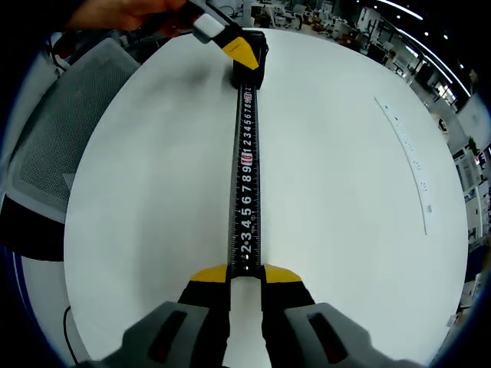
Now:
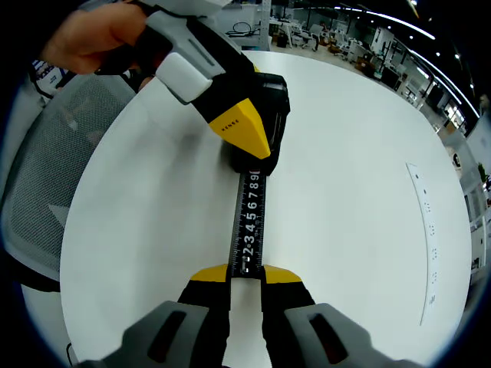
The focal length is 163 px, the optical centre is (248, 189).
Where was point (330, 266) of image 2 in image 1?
[315, 138]
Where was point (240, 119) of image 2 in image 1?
[240, 44]
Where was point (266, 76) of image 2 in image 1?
[252, 31]
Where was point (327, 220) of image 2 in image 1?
[305, 112]
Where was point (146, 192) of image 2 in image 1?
[167, 107]
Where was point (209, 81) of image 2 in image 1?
[224, 27]
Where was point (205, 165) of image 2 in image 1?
[213, 88]
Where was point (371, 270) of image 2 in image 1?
[353, 150]
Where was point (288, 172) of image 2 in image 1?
[272, 88]
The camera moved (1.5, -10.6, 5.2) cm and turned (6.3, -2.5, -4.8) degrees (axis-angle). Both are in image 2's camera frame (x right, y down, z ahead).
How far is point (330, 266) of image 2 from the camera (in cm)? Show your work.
Match in image 1: (315, 138)
Lens distortion: too large to triangulate
Depth by eye ≈ 12.5 cm
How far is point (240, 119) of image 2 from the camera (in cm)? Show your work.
Match in image 1: (240, 44)
Lens distortion: too large to triangulate
Depth by eye ≈ 9.4 cm
